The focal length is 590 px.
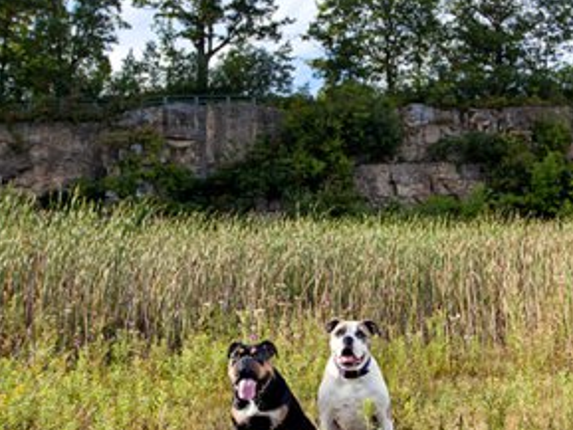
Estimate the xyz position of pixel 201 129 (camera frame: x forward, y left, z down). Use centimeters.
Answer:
(2552, 335, -378)

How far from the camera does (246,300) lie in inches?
331

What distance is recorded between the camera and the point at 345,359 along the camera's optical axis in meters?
3.49

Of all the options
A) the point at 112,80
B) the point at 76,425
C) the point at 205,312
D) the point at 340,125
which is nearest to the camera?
the point at 76,425

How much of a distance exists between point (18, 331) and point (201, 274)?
2227mm

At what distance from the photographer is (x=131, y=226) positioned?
11.0 meters

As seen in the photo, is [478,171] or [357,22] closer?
[478,171]

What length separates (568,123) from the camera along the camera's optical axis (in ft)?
84.0

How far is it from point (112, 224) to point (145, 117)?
16.3m

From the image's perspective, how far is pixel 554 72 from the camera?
3067 cm

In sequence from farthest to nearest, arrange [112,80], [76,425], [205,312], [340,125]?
[112,80] → [340,125] → [205,312] → [76,425]

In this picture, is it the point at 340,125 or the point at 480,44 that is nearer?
the point at 340,125

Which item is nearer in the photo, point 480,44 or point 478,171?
point 478,171

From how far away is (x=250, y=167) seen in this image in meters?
24.9

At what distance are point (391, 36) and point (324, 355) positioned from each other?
1173 inches

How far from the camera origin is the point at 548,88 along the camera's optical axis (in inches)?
1129

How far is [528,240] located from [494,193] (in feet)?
50.5

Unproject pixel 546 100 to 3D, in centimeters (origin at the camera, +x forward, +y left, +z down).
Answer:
(2686, -1288, -570)

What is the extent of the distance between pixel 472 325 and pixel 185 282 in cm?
396

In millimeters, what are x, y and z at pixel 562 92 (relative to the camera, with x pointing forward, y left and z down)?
(27898, -14252, -6354)

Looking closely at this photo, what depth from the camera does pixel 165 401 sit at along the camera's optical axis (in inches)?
188

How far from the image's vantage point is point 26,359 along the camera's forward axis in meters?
6.85

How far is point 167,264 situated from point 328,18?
2774cm
